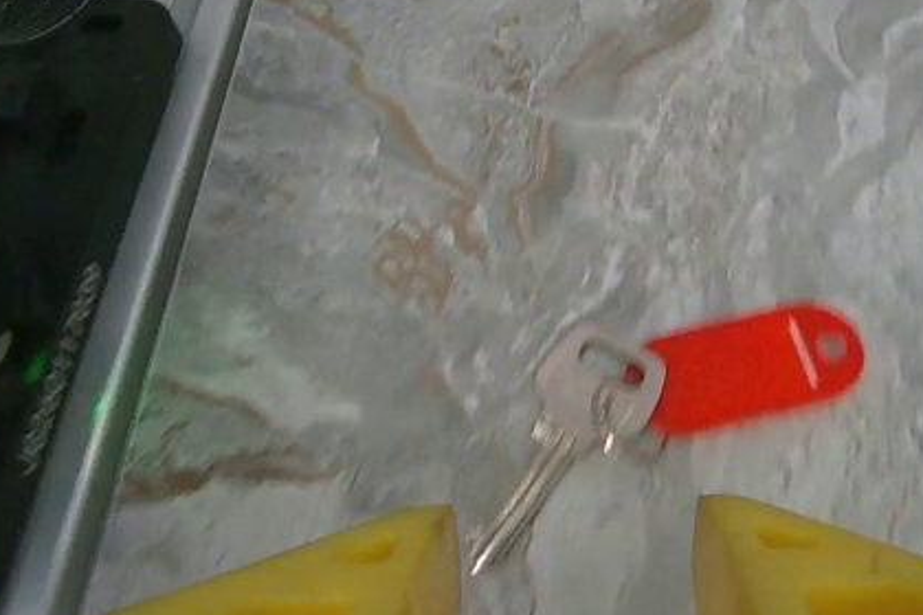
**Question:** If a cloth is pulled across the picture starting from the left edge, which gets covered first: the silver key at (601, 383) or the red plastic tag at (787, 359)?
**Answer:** The silver key.

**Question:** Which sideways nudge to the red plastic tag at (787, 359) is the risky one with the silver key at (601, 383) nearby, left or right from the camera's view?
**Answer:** Left.

